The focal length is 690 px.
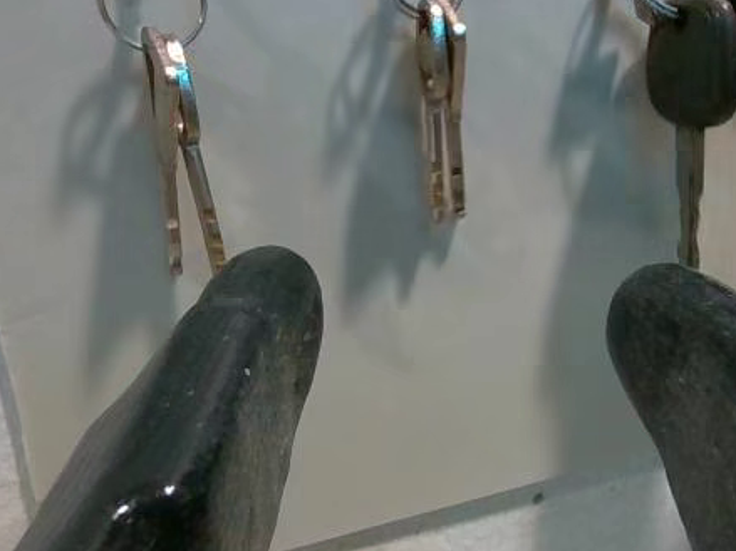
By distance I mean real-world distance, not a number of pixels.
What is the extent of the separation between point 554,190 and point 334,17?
75 mm

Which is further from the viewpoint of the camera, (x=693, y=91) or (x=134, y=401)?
(x=693, y=91)

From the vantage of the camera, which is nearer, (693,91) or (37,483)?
(693,91)

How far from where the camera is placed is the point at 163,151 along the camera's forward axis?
0.158 metres

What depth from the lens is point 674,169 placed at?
7.61 inches

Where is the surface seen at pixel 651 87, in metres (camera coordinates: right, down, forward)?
(0.072, -0.048, 0.166)

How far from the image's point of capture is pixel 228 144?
16.3 cm

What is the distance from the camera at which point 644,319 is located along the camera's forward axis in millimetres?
90

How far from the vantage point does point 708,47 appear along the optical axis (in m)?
0.147

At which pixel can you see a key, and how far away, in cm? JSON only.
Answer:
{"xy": [694, 72], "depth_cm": 15.2}

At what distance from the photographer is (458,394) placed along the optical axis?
20.0cm

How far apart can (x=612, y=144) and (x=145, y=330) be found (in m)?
0.133

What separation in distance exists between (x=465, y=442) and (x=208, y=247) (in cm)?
9.6

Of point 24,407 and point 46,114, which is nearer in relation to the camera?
point 46,114

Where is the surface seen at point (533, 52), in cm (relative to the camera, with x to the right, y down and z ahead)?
(4.4, -5.9, 17.4)

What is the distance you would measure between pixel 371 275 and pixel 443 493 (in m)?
0.075

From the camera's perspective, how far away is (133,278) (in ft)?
0.550

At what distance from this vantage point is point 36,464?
17.9 cm
